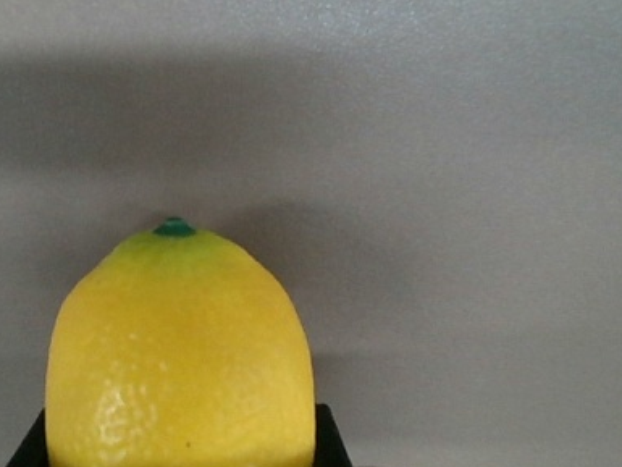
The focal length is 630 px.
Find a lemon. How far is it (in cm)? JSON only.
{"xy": [181, 430], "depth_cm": 11.6}
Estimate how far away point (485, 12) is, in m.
0.143
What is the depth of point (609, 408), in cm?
16.8
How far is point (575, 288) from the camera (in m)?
0.160
